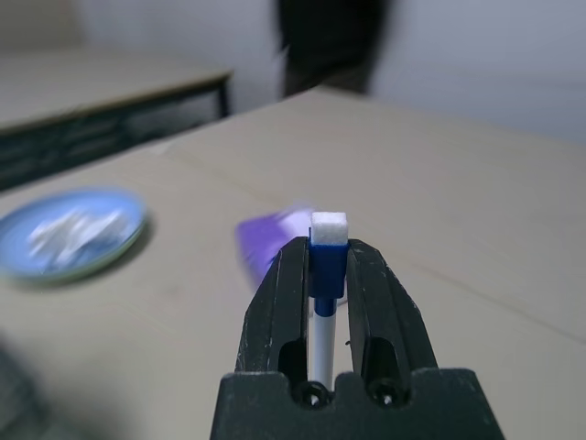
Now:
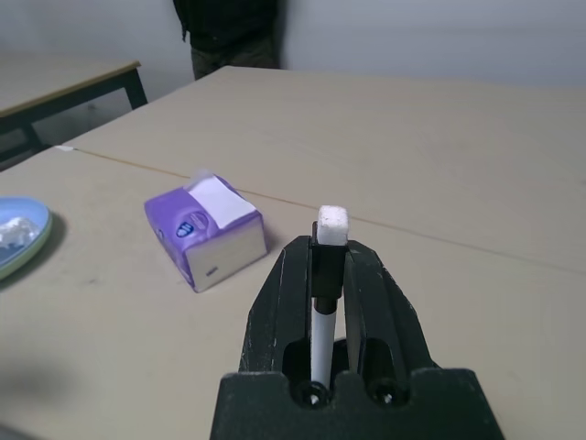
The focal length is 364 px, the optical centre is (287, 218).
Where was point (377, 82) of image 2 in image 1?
[473, 129]
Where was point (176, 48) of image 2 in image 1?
[267, 62]
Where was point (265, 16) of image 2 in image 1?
[361, 43]
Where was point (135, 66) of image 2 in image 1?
[230, 74]
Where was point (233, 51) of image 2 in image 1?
[322, 73]
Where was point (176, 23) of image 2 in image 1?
[270, 37]
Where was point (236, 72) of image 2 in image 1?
[325, 96]
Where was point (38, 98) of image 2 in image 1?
[139, 94]
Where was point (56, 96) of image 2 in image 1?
[154, 95]
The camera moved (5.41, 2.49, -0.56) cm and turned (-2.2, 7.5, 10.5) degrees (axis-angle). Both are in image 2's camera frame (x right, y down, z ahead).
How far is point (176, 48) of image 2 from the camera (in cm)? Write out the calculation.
In image 1: (267, 62)
Lens distortion: small
Without the rotation = (267, 62) rotated by (2.2, -7.5, -10.5) degrees = (187, 53)
Parallax in x = 187 - 176 = 11 px
Pixels from centre = 187 - 287 = -100 px
Depth = (focal length · move right - pixels from centre · move ahead) / parallax = (364 · 5.41 - (-100) · (-0.56)) / 11 = (1969.24 - 56) / 11 = 1913.24 / 11 = 173.9 cm
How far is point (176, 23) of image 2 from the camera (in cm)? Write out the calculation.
In image 1: (270, 37)
Lens distortion: small
Without the rotation = (270, 37) rotated by (2.2, -7.5, -10.5) degrees = (185, 26)
Parallax in x = 185 - 176 = 9 px, too small to triangulate
Estimated depth ≈ 163.0 cm
